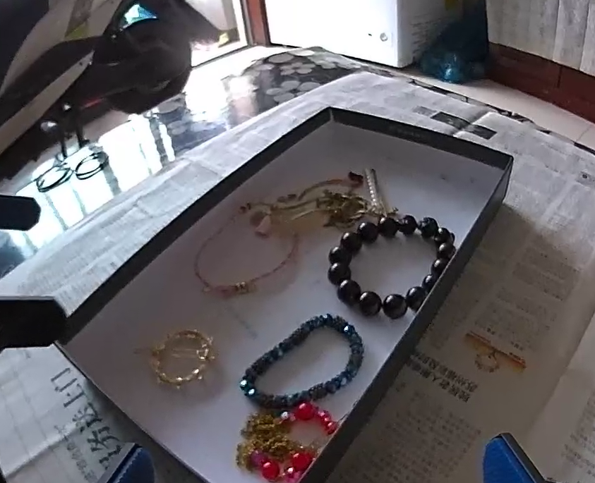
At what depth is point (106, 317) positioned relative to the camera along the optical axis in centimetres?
25.1

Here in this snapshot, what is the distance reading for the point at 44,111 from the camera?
1.124m

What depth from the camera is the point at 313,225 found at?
1.037 feet

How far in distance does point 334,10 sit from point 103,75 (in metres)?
1.014

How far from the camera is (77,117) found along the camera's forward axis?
1.321 metres

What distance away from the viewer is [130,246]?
337 mm

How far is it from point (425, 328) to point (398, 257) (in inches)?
2.34

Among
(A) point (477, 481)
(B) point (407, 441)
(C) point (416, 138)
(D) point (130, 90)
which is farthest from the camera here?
(D) point (130, 90)

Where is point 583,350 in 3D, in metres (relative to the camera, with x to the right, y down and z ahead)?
(0.170, 0.057, 0.212)

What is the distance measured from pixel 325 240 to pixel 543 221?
171 mm

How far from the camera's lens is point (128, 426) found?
217mm

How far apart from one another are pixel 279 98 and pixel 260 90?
4.4 cm

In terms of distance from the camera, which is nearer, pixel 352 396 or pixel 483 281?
pixel 352 396

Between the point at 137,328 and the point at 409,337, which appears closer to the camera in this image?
the point at 409,337

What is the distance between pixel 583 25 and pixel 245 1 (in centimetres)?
158.7

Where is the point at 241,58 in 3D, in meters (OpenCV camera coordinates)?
(-0.292, -0.948, 2.088)

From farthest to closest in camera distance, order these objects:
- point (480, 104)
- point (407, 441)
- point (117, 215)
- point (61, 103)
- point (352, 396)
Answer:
point (61, 103)
point (480, 104)
point (117, 215)
point (352, 396)
point (407, 441)

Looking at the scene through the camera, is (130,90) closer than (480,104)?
No

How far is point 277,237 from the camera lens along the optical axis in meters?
0.311

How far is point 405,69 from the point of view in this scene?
1712 millimetres

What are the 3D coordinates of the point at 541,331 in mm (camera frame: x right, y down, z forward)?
(145, 49, 227)

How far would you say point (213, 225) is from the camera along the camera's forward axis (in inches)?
12.14

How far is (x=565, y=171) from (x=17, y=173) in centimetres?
142.1
